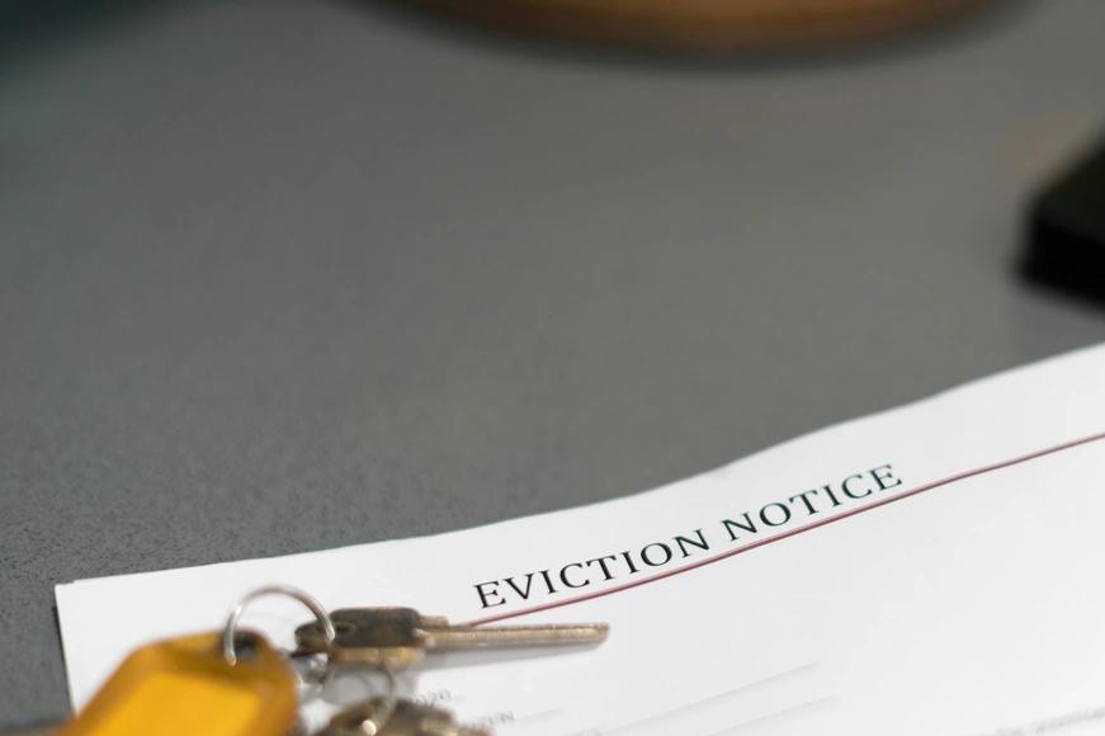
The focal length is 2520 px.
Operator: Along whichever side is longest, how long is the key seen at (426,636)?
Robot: 5.0 cm
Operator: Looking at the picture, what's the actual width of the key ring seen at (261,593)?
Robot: 1.6 cm
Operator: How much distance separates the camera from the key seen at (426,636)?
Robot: 40.3 cm
